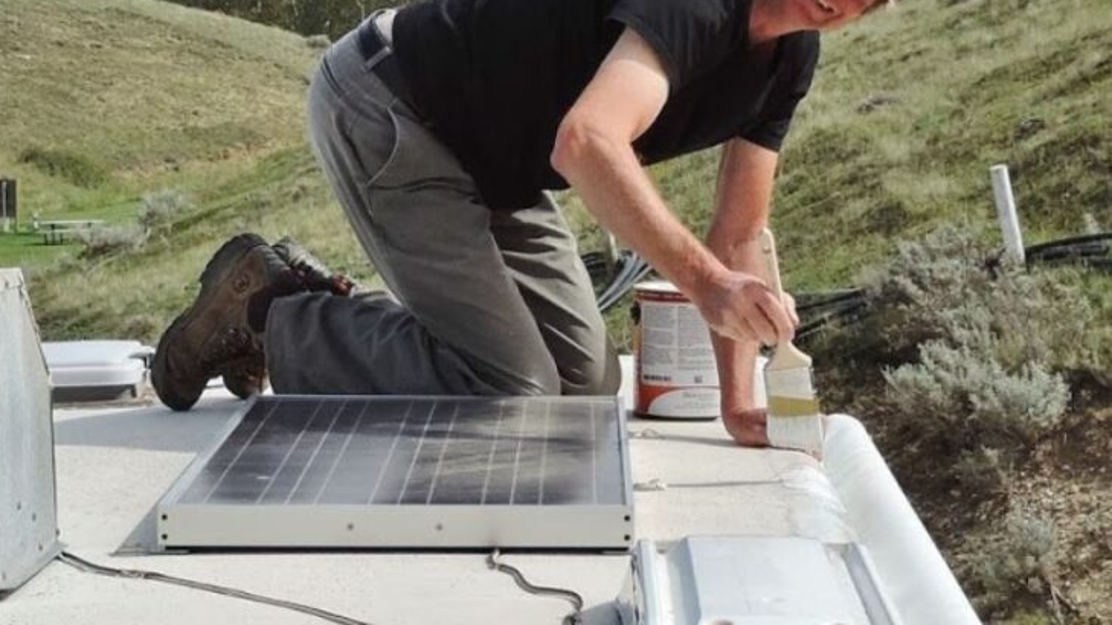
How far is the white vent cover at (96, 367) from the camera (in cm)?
556.2
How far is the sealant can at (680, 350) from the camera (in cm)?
486.7
